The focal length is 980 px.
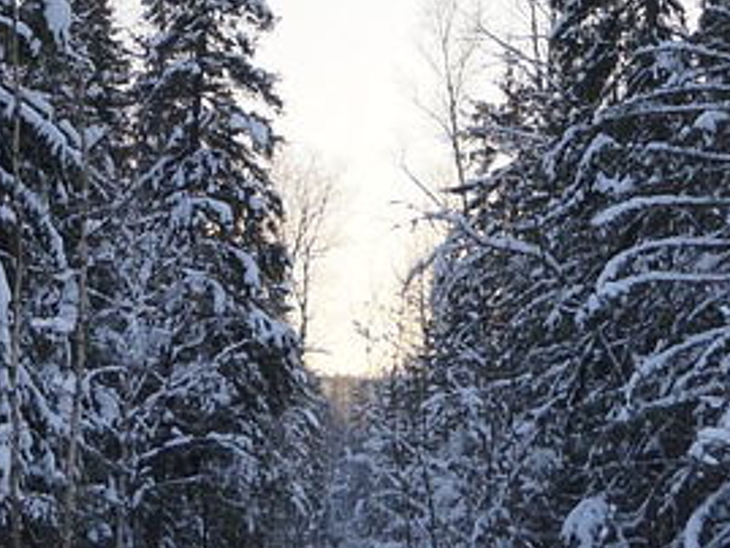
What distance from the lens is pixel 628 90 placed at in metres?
15.2

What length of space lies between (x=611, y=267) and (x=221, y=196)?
37.3 ft

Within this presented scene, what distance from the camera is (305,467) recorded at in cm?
4313

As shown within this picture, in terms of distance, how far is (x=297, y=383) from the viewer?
22380 millimetres

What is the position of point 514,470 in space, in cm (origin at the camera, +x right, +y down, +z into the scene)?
(252, 332, 1624)

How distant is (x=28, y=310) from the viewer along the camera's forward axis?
13.1m

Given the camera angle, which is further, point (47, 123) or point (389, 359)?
point (389, 359)

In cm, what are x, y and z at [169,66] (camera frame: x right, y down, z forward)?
(-406, -442, 2212)

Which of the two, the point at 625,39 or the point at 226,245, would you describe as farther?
the point at 226,245

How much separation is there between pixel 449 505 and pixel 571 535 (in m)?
8.78

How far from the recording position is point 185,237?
68.1 feet

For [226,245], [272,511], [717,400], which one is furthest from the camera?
[272,511]

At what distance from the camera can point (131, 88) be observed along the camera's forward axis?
23733 mm

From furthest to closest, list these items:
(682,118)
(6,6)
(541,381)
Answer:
1. (541,381)
2. (682,118)
3. (6,6)

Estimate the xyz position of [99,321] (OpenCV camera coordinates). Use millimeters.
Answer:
(-4836, 907, 19219)

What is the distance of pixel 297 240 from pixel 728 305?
23168 mm

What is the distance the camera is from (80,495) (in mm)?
14924

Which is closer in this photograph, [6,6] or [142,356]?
[6,6]

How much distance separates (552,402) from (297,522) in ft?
96.8

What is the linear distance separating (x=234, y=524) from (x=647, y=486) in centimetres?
1110

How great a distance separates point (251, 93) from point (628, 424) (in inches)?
494

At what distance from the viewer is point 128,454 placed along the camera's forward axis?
20148 mm

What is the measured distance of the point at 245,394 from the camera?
854 inches
